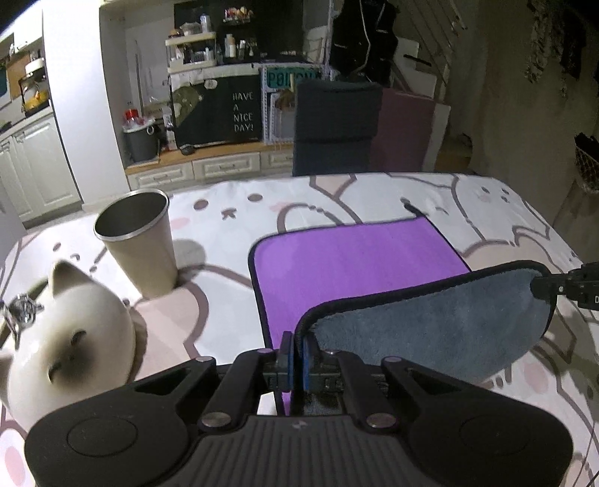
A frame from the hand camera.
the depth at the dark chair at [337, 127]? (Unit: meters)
1.015 m

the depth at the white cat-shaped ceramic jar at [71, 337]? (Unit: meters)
0.159 m

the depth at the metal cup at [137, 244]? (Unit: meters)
0.228 m

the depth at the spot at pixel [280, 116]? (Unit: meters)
1.702 m

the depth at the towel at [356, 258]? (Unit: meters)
0.349 m

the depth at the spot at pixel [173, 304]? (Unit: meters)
0.293 m

